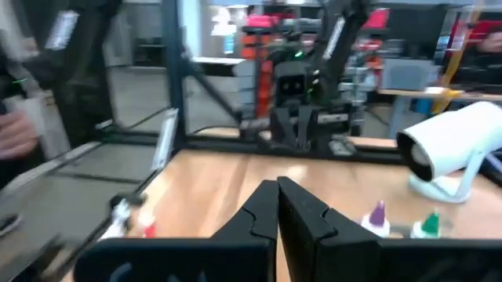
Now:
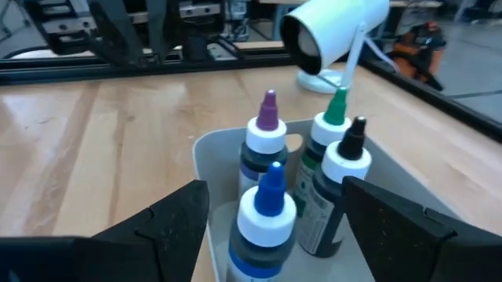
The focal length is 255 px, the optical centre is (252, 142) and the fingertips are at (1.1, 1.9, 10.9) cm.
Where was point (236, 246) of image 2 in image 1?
out of view
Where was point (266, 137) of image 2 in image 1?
[374, 232]
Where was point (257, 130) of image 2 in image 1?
[369, 226]
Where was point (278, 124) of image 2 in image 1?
[384, 223]
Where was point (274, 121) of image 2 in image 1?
[381, 222]
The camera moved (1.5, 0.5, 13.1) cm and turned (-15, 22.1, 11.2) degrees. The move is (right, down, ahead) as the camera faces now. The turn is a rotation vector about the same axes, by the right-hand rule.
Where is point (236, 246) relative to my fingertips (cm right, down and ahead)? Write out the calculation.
Match in image 1: out of view, so can't triangulate
Depth by eye ≈ 12.9 cm
Right of the camera = (x − centre x) × depth / focal length = (236 − 252) × 12.9 / 255 = -0.8 cm
Down from the camera = (y − centre y) × depth / focal length = (246 − 142) × 12.9 / 255 = 5.3 cm
From the fingertips = (right, down, depth) − fingertips = (-0.8, 5.3, 12.9) − (1.1, 1.9, 10.9) = (-1.9, 3.4, 2.0) cm
Is that point where the fingertips would close? no
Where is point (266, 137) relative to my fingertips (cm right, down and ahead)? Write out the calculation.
Match in image 1: (374, 232)
Lens distortion: small
With the camera's turn undone = (374, 232) rotated by (15, -22.1, -11.2) degrees = (272, 144)
Shift in y = 144 − 137 = 7 px, too small to triangulate
Depth by eye ≈ 16.4 cm
Right of the camera = (x − centre x) × depth / focal length = (266 − 252) × 16.4 / 255 = 0.9 cm
Down from the camera = (y − centre y) × depth / focal length = (137 − 142) × 16.4 / 255 = -0.3 cm
From the fingertips = (right, down, depth) − fingertips = (0.9, -0.3, 16.4) − (1.1, 1.9, 10.9) = (-0.2, -2.2, 5.5) cm
Is that point where the fingertips would close? no
